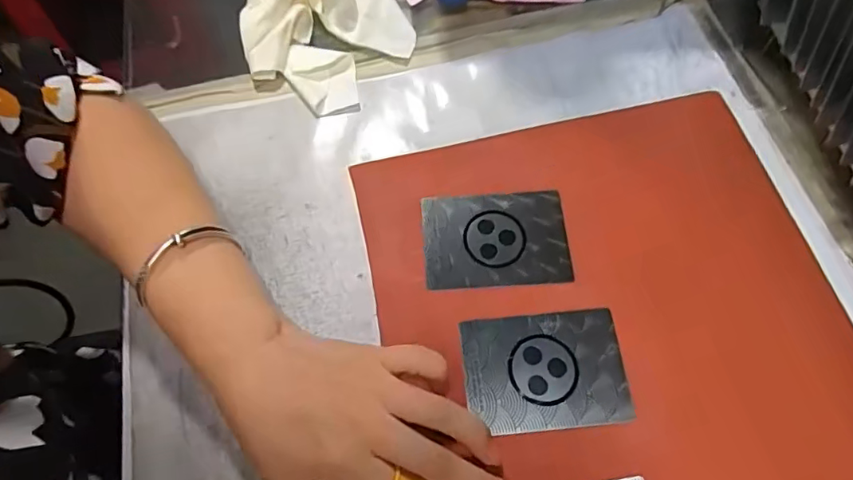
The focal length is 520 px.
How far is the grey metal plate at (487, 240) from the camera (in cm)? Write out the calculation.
Opposite edges: (422, 246), (567, 237)
Physical size ≈ 8.8 cm
Apparent size = √((567 − 422)² + (246 − 237)²) = 145 px
Distance from the camera = focal length × physical size / apparent size = 520 × 8.8 / 145 = 31.6 cm
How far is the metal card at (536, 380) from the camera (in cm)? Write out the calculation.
Opposite edges: (463, 379), (623, 362)
Physical size ≈ 8.7 cm
Apparent size = √((623 − 463)² + (379 − 362)²) = 161 px
Distance from the camera = focal length × physical size / apparent size = 520 × 8.7 / 161 = 28.1 cm
